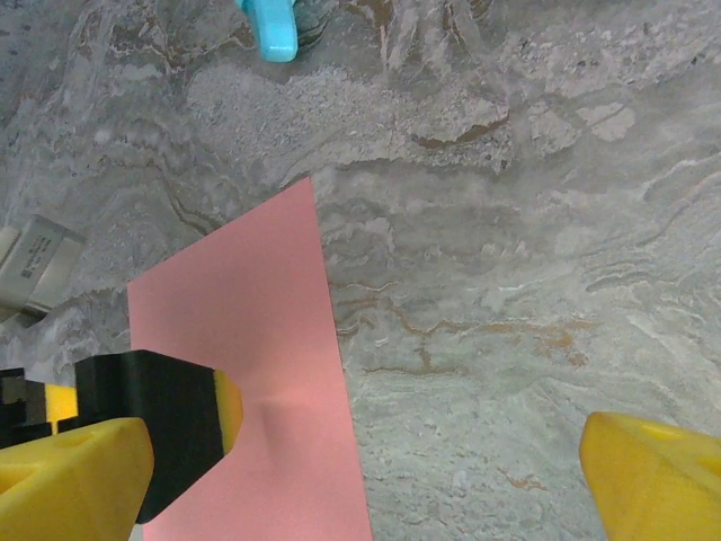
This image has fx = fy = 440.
The 3D distance between the surface at 311,387 and the surface at 506,260 comes to 0.108 metres.
From the camera's viewpoint, the farther of the surface at 312,473 and the surface at 224,197 is the surface at 224,197.
The camera is separated from the surface at 311,387 by 0.206 metres.
The estimated distance from the surface at 312,473 to the surface at 8,306 is 0.146 metres.
